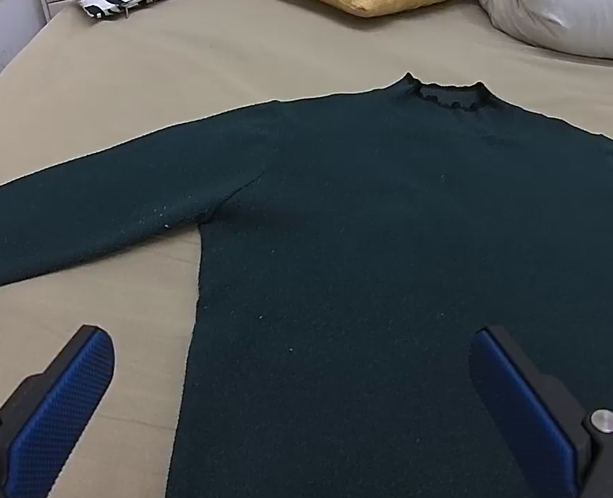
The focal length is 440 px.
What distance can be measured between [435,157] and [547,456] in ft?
1.122

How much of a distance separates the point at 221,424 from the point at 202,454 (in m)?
0.021

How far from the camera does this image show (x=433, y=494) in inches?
7.90

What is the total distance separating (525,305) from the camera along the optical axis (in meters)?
0.285

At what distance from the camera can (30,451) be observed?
0.066 meters

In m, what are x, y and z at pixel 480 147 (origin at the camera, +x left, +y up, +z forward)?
(-0.176, 0.098, 0.399)

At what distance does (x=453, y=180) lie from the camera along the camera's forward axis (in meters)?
0.361

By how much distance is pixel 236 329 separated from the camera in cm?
26.8

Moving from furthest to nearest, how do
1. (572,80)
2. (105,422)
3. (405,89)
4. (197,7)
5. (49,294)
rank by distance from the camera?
(197,7)
(572,80)
(405,89)
(49,294)
(105,422)

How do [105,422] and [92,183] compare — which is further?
[92,183]

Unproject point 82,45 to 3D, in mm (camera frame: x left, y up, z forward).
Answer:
(344, 304, 542)

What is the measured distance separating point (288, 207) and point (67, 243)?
179mm

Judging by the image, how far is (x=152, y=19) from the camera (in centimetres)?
59.7

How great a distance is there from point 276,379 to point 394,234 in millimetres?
142

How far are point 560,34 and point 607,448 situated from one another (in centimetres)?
69.2

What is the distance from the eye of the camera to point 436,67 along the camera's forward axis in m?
0.505

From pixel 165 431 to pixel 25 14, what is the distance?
1.914m

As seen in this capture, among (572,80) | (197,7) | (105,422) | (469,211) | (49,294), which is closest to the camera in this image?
(105,422)

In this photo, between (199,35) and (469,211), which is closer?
(469,211)

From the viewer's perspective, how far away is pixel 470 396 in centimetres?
24.1

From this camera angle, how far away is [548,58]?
1.820 feet

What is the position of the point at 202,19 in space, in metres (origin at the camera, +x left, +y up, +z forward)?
(0.162, 0.355, 0.588)
